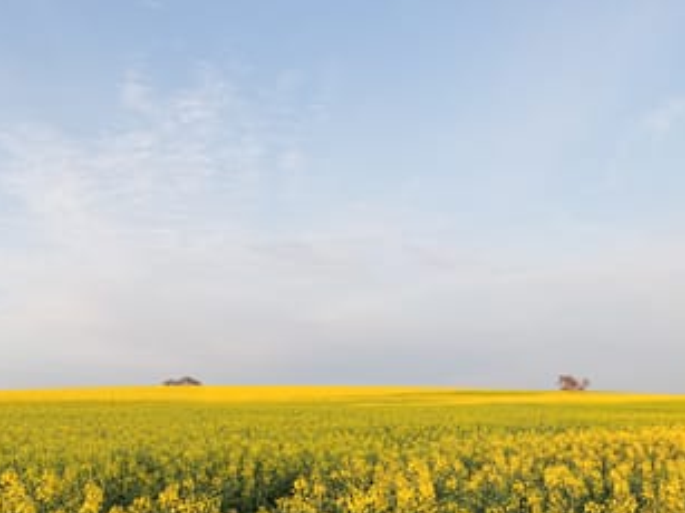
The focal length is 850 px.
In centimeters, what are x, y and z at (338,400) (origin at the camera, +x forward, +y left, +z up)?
(4538, 25, -778)

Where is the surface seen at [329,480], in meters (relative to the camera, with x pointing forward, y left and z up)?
(10.84, 0.17, -2.89)

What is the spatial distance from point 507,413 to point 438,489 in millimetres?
18733

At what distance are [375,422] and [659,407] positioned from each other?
857 inches

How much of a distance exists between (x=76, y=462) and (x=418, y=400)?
3613cm

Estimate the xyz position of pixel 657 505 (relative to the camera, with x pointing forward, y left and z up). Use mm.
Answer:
(8211, -3046, -2421)

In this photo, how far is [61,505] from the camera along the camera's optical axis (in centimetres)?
799

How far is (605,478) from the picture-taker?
11.4 metres

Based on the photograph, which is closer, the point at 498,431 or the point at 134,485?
the point at 134,485

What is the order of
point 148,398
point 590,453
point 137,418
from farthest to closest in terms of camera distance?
point 148,398 → point 137,418 → point 590,453

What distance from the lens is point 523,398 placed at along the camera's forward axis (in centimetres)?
4759

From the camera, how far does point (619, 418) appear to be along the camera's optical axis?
88.0ft

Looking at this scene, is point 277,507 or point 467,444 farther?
point 467,444

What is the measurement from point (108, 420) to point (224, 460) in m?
11.1

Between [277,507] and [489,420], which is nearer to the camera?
[277,507]

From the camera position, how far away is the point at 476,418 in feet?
81.1

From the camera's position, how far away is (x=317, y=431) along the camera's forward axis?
1818 cm

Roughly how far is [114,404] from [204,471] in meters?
26.9

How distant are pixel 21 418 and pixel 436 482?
17111 millimetres

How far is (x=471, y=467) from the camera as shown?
1238 cm

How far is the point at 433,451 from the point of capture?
12.7 m

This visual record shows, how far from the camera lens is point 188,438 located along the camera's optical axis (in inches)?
604

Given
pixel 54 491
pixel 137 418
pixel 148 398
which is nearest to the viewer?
pixel 54 491
